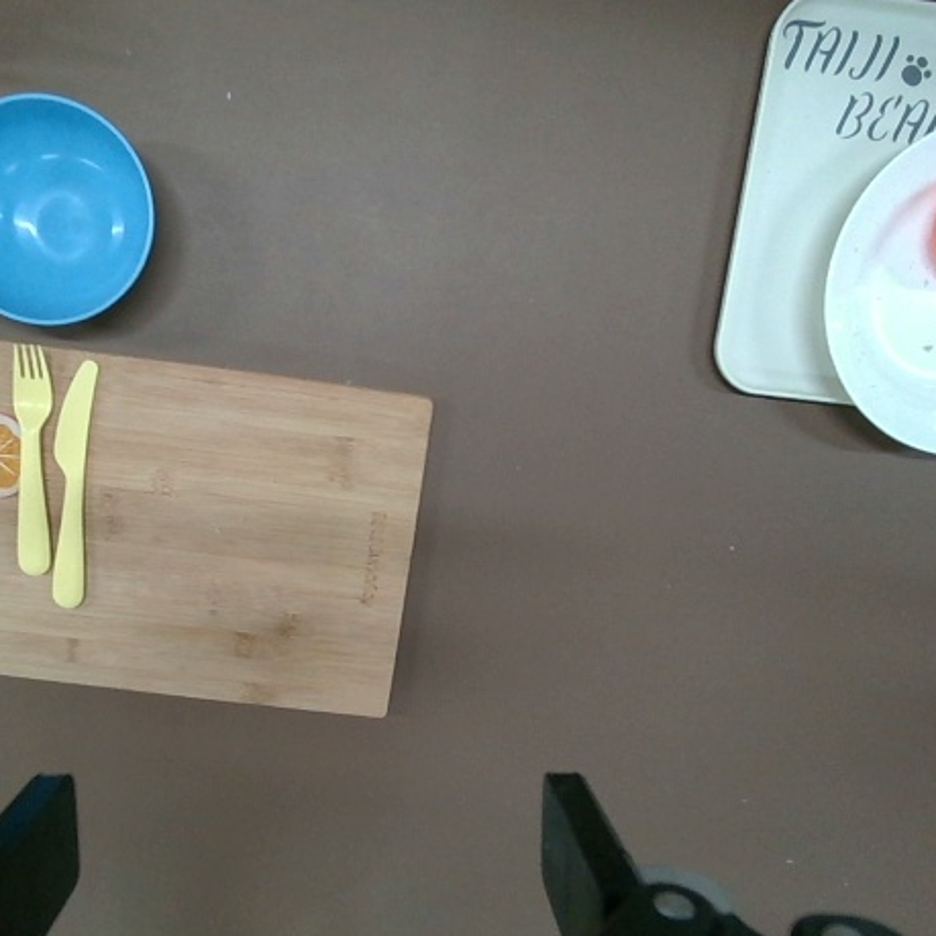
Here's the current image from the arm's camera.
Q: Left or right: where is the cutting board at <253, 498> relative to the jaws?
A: Left.
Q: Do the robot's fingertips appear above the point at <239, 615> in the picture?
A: No.
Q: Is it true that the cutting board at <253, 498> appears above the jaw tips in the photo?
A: Yes.
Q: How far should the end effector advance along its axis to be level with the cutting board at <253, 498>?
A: 39.0 cm.
